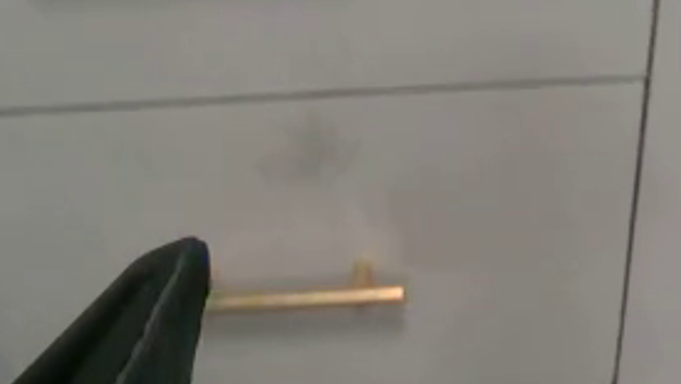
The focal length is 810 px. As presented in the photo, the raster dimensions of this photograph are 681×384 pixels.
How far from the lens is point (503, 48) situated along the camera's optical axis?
42.2cm

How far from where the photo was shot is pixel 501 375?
0.59m

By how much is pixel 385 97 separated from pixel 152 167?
14.0cm

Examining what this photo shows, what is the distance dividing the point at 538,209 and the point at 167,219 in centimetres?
22.4

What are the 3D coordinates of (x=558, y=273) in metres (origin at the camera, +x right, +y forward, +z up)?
(0.144, 0.519, -0.053)

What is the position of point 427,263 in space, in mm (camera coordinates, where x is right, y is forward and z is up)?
(56, 518, -46)

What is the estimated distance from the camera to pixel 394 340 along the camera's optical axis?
0.57 metres

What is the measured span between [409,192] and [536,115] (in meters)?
0.09

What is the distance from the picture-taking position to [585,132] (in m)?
0.45

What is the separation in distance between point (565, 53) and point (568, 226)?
121mm

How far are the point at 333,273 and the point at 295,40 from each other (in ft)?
0.53

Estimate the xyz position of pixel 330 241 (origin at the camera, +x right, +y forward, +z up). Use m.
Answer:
(-0.005, 0.509, -0.031)

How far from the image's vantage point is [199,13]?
42.1 cm

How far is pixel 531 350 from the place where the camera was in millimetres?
570

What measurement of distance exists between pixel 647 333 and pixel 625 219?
115 mm

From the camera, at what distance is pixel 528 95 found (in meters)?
0.44

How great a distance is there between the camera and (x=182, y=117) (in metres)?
0.46

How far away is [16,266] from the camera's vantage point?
53.8 centimetres
